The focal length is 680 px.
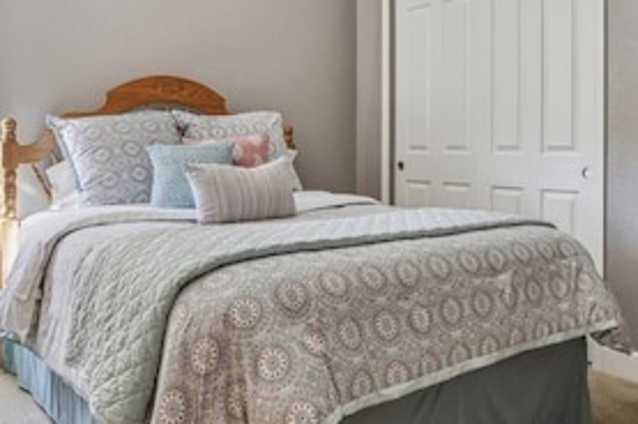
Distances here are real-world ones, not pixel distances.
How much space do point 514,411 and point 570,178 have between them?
4.68ft

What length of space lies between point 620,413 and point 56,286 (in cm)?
216

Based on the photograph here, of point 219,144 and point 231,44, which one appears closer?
point 219,144

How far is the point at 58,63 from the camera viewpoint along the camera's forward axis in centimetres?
340

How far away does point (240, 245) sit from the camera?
193 cm

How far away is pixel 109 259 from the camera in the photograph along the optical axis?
2.10 meters

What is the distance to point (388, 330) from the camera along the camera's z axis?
184 centimetres

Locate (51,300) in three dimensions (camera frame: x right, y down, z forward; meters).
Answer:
(-0.89, 0.29, 2.39)

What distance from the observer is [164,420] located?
1556mm

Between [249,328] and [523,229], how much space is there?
1.19 metres

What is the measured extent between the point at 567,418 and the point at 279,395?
4.47 feet

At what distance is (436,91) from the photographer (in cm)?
404

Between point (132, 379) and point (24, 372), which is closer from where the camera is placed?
point (132, 379)

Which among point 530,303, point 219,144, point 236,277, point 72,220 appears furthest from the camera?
point 219,144

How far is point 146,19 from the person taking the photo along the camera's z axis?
144 inches

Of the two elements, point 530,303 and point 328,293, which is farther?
point 530,303

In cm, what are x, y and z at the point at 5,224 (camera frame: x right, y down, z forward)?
(-143, 4, 325)

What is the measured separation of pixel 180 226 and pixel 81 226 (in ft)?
1.32

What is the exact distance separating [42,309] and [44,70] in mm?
1420

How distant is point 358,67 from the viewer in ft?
15.0

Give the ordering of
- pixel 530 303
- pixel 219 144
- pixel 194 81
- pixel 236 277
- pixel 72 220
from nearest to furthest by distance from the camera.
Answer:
1. pixel 236 277
2. pixel 530 303
3. pixel 72 220
4. pixel 219 144
5. pixel 194 81

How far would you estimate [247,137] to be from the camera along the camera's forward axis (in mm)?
3211

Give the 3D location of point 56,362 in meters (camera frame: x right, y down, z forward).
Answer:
(-0.80, 0.46, 2.22)
